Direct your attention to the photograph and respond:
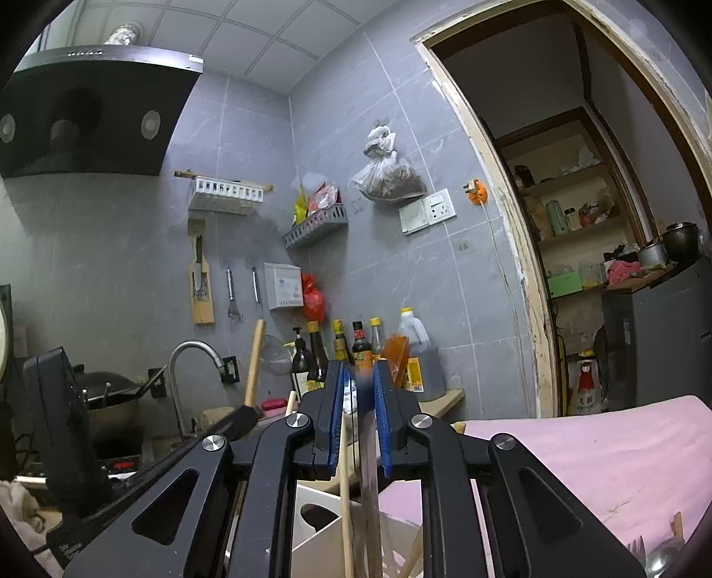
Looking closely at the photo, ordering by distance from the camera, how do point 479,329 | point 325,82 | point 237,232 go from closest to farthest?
point 479,329 < point 237,232 < point 325,82

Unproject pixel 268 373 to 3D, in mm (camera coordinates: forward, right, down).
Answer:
(850, -280, 253)

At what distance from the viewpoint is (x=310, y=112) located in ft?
3.568

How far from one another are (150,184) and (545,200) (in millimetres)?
2198

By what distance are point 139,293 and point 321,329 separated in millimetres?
662

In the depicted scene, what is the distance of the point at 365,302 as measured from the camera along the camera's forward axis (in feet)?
2.956

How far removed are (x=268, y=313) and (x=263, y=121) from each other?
0.926m

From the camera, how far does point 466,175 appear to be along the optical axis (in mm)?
645

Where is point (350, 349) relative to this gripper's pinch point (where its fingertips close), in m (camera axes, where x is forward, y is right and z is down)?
(0.783, -0.011, 0.139)

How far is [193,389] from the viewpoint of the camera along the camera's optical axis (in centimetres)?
67.0

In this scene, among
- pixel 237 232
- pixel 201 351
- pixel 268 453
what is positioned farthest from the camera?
pixel 237 232

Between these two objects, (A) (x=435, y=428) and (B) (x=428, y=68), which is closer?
(A) (x=435, y=428)

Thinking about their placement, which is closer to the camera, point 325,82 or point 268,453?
point 268,453

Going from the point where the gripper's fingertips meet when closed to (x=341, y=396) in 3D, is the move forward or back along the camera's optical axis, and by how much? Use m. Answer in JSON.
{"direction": "back", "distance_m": 0.035}

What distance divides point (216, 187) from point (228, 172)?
0.745 feet

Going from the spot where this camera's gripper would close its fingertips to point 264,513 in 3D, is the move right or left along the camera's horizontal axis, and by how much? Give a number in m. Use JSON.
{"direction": "left", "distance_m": 0.020}

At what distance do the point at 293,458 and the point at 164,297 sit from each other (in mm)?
802

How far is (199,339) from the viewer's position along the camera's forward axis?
0.716 metres

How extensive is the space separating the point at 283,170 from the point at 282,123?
1.074ft

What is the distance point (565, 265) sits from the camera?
143.0 centimetres

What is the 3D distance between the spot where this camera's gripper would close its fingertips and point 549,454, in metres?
0.313

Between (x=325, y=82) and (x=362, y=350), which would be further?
(x=325, y=82)

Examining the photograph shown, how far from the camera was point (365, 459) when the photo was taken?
3.79 inches

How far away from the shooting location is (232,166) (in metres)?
0.915

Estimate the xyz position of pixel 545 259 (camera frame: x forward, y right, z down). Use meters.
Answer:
(1.534, 1.318, -0.258)

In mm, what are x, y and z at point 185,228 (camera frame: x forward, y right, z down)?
(744, -542, -220)

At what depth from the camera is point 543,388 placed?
0.532 meters
